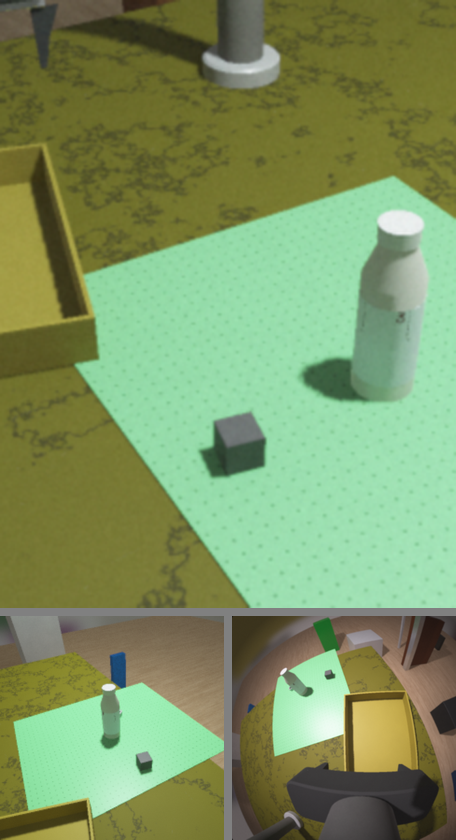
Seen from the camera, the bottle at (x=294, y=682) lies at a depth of 334 mm.
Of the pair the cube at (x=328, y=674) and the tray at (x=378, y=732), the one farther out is the cube.
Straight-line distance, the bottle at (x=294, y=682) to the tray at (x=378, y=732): 345 mm.
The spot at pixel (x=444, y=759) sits 801 mm from the camera.
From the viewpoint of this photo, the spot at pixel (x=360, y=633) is 1155 mm away.
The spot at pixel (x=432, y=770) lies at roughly 226 mm from the camera.
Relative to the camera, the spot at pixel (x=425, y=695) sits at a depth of 1057 mm.
